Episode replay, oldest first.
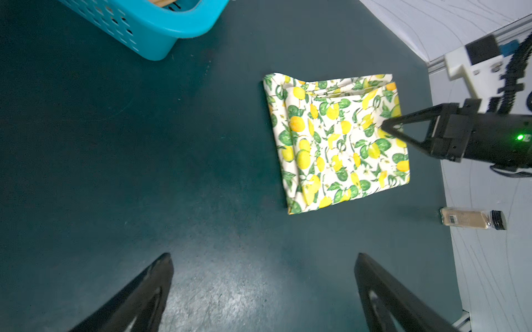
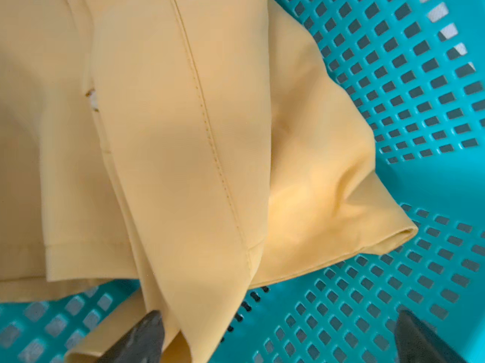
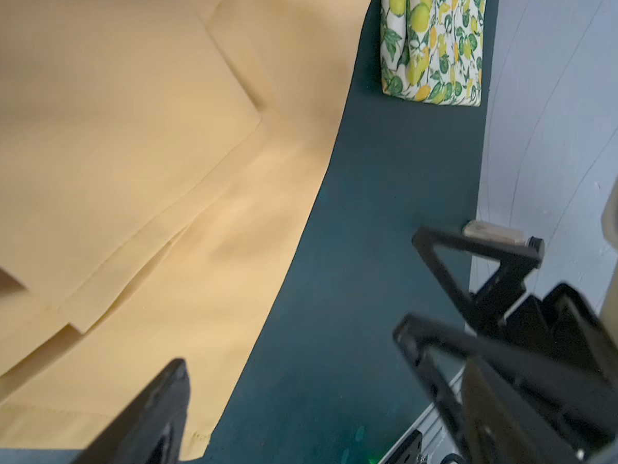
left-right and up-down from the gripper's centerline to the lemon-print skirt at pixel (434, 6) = Right 4 inches, up 3 inches.
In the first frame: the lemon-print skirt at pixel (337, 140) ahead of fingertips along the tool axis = 8 inches.
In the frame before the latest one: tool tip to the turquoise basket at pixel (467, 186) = 6 inches.
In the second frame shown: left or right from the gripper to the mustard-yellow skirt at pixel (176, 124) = Left.
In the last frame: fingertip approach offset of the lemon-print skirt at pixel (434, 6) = 12 inches.
